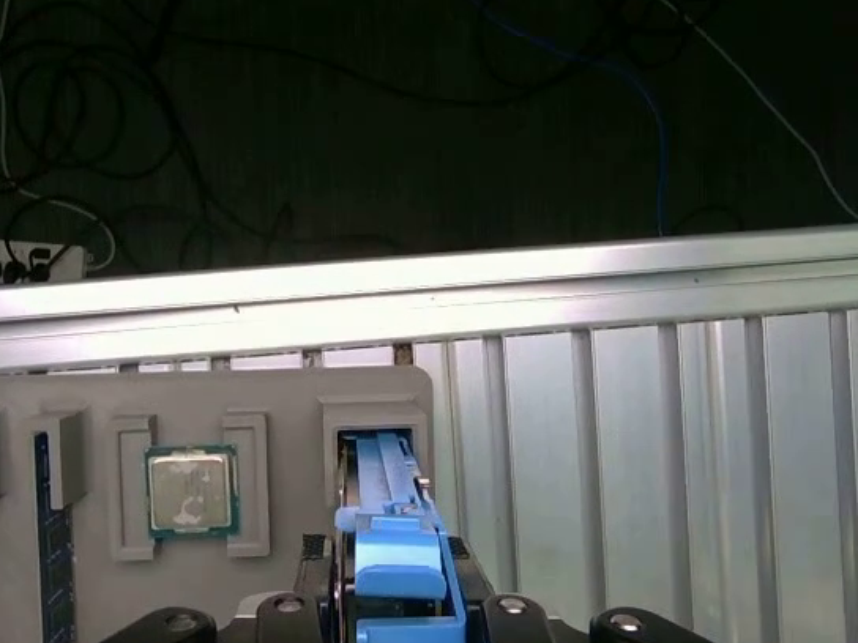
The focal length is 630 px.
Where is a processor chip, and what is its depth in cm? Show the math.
Pixel: (190, 479)
Edge pixels: (149, 493), (236, 488)
Span in pixels = sqrt((236 - 149)^2 + (493 - 488)^2) = 87 px
Physical span: about 3.5 cm
Distance from the camera = focal length * physical span / span in pixels = 630 * 3.5 / 87 = 25.3 cm
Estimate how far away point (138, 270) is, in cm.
108.6
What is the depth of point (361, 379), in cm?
26.8
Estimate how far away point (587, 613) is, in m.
0.281
